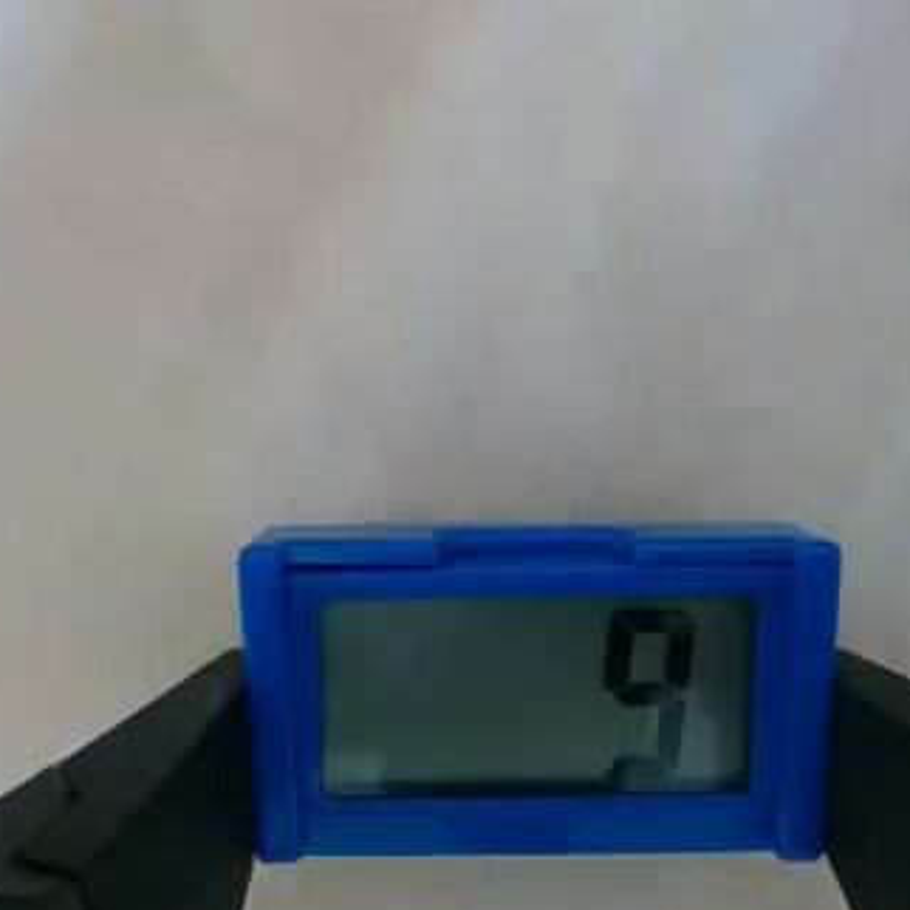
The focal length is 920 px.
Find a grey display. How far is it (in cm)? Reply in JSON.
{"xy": [498, 696], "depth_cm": 10.1}
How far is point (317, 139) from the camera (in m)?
0.12
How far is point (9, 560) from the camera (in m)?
0.12
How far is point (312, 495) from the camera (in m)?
0.12
